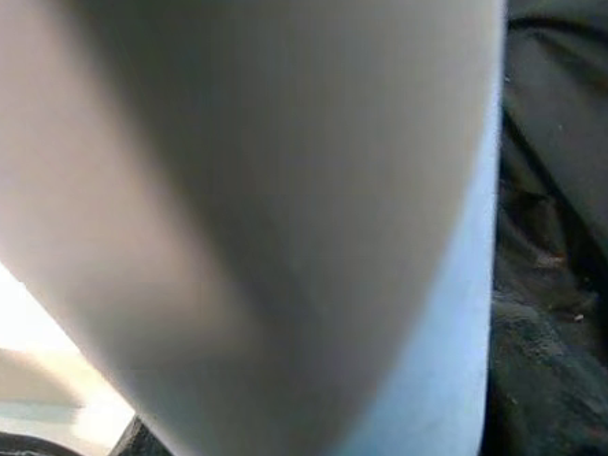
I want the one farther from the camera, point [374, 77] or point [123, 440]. Point [123, 440].
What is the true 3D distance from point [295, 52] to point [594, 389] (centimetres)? 5.0 centimetres.
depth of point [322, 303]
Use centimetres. 5.4 centimetres.
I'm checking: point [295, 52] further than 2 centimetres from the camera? Yes.
